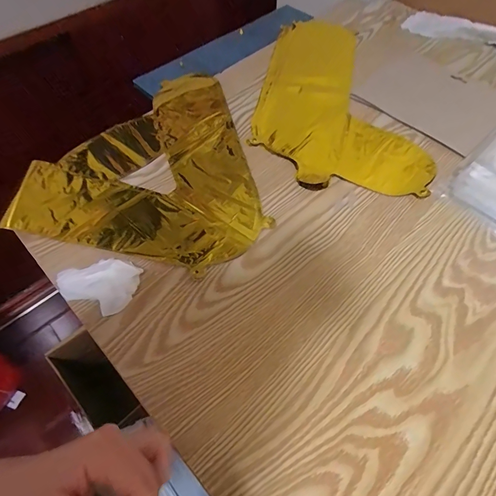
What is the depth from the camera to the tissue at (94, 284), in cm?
36.3
